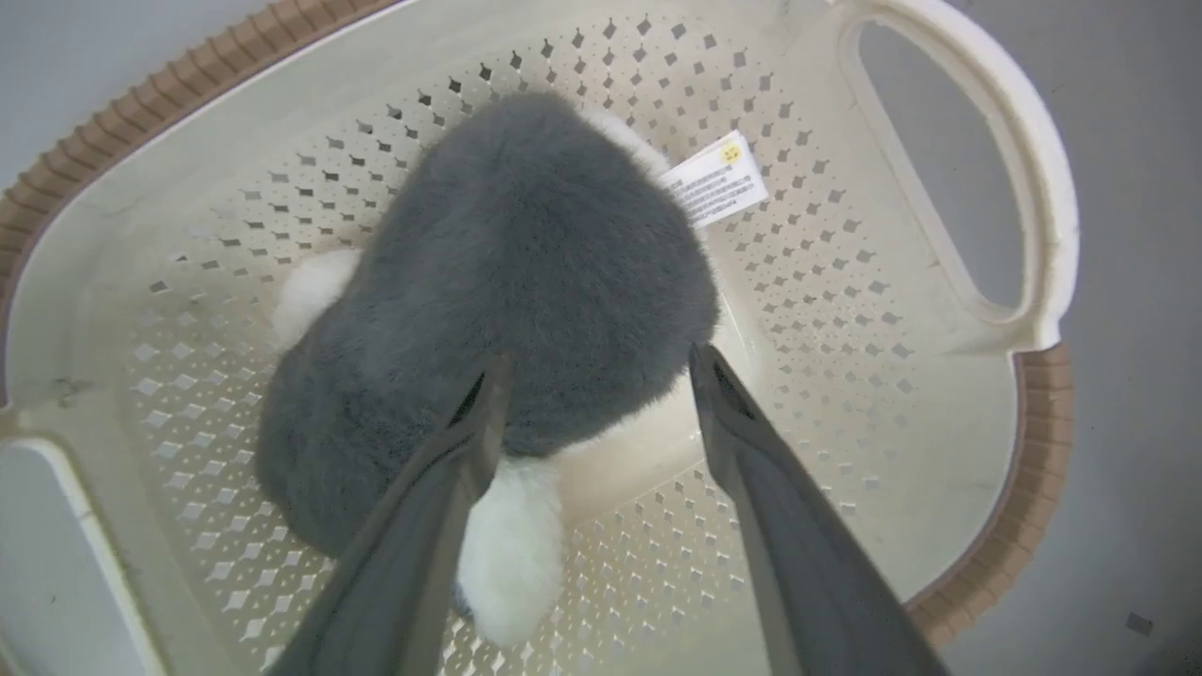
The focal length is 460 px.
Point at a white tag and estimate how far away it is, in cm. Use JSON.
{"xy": [715, 177], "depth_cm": 18.4}
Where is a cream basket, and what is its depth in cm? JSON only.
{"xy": [939, 311], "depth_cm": 15.6}
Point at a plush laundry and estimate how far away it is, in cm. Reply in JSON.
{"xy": [527, 262], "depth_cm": 16.2}
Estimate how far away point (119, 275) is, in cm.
16.0
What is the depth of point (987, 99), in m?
0.120
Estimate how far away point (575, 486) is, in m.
0.266
